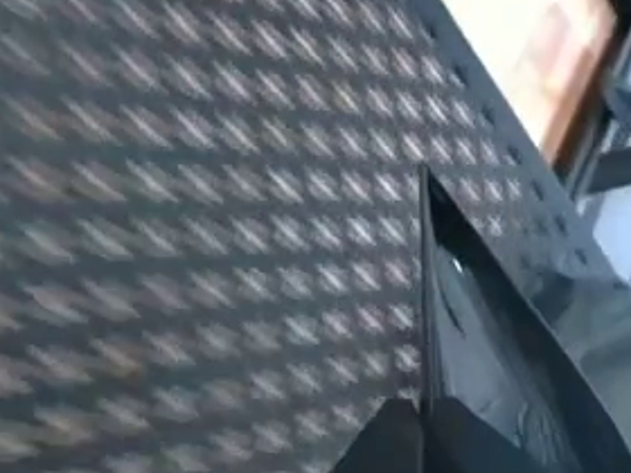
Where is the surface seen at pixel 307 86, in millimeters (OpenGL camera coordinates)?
(-2, 36, -181)

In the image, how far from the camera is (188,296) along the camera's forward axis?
15.3cm

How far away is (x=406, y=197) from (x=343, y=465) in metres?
0.13

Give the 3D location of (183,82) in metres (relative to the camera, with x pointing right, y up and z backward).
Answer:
(-0.027, 0.032, -0.159)

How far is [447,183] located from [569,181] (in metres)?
0.31

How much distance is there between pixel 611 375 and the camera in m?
0.22

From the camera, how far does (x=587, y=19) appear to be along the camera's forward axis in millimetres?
542

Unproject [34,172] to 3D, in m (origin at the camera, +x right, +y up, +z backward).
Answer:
(-0.051, 0.011, -0.137)

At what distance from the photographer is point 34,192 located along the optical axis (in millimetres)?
136

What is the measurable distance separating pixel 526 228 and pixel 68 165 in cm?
14.6

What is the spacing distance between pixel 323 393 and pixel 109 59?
0.281 ft

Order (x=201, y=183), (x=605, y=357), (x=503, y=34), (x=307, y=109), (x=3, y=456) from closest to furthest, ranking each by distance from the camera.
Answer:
(x=3, y=456) < (x=201, y=183) < (x=307, y=109) < (x=605, y=357) < (x=503, y=34)

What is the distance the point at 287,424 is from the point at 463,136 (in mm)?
102

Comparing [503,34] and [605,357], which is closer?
[605,357]

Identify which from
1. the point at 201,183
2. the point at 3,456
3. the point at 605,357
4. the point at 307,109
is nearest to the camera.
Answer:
the point at 3,456

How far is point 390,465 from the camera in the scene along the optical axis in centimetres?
7.8

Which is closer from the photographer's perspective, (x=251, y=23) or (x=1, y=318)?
(x=1, y=318)

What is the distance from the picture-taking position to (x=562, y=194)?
24.8cm

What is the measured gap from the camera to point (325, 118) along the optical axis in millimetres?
183

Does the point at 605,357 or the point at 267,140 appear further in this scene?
the point at 605,357

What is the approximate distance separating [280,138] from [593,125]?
1.349ft

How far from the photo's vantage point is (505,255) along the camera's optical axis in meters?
0.22

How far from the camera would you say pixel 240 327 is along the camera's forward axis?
0.16m
